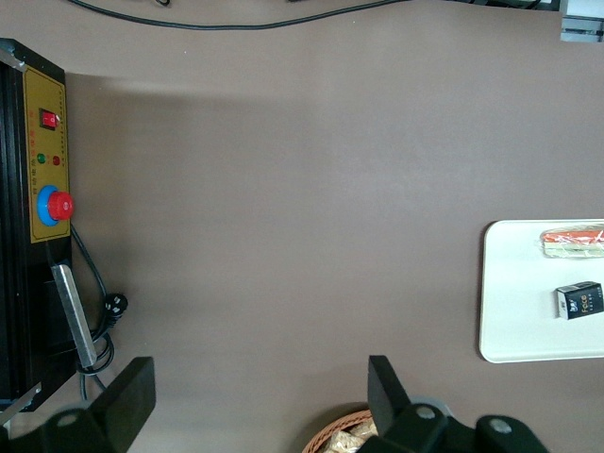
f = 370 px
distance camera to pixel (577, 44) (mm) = 620
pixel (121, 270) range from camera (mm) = 575
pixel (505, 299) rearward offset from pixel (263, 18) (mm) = 96
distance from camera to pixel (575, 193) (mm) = 647
